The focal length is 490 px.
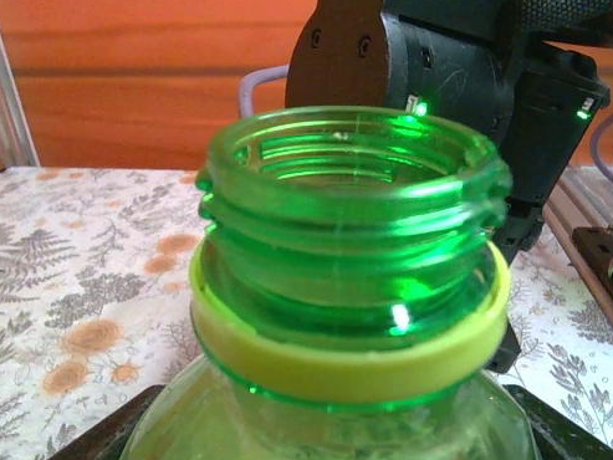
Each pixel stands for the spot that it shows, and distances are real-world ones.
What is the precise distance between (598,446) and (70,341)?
367mm

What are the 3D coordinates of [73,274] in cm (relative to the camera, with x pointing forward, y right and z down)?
(44.2, -20.9, 4.0)

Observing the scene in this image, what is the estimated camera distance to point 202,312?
0.069 meters

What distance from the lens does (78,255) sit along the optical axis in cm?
47.2

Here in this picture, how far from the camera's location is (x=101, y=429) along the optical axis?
73 mm

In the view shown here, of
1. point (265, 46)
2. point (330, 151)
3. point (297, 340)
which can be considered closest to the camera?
point (297, 340)

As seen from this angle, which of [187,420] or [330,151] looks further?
[330,151]

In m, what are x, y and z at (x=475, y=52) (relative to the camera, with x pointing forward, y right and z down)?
(0.152, 0.054, -0.056)

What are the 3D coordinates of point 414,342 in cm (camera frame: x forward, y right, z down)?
(6.4, 1.5, 1.5)

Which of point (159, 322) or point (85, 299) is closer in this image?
point (159, 322)

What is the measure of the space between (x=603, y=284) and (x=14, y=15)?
77.8 centimetres

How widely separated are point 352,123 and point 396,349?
0.164ft

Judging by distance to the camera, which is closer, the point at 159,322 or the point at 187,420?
the point at 187,420

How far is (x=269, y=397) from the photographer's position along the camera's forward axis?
67 millimetres

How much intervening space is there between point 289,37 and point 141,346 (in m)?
0.439

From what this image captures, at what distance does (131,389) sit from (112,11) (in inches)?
20.97

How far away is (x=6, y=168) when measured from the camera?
74.8 cm

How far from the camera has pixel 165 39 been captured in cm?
65.2

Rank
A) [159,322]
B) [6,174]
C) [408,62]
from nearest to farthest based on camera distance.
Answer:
1. [408,62]
2. [159,322]
3. [6,174]

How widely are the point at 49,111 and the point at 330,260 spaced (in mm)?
790

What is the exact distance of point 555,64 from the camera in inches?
7.15

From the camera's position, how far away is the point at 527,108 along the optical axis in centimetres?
18.0

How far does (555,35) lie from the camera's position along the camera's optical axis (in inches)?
6.78
